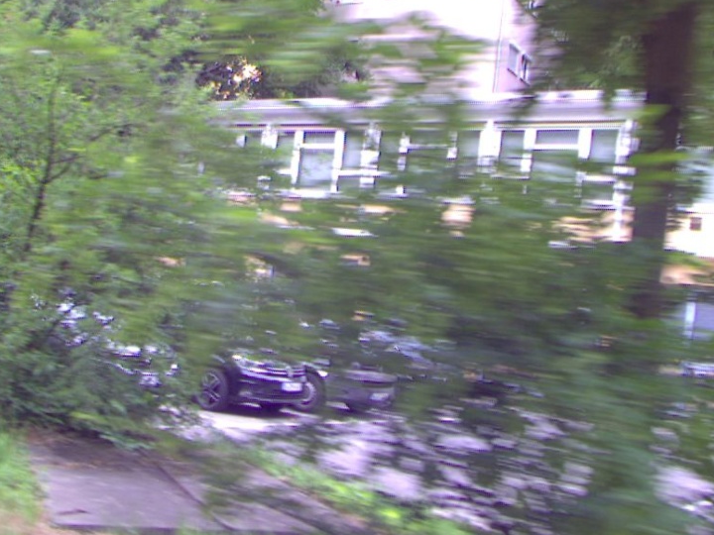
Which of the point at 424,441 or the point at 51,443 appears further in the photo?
the point at 51,443

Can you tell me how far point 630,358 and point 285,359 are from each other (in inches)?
50.9

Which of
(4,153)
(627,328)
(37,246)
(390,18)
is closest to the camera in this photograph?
(390,18)

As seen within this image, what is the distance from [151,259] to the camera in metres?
3.43

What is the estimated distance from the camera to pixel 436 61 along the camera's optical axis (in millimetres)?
2149

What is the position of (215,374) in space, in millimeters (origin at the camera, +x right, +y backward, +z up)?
(-351, -2379, -255)

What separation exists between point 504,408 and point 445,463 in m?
0.29

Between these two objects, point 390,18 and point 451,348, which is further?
point 451,348

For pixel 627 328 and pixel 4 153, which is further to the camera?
pixel 4 153

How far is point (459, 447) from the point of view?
11.0 feet

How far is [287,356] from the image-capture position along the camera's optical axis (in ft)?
8.27

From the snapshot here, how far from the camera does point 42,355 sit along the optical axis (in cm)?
801

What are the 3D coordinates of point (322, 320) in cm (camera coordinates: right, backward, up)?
(-10, -270, -14)

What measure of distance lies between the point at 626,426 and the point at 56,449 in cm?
614

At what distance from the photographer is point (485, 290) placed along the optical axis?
7.89ft

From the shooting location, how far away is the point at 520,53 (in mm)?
1874

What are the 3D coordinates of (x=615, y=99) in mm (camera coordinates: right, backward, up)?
(1515, -6046, 953)

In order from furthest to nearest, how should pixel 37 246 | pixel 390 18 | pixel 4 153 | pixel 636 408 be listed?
1. pixel 4 153
2. pixel 37 246
3. pixel 636 408
4. pixel 390 18

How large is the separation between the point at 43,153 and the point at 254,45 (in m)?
7.89

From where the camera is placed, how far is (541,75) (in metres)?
4.21

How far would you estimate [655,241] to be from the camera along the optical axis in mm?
4090

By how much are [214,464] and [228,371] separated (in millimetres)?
5952

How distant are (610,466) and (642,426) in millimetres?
577
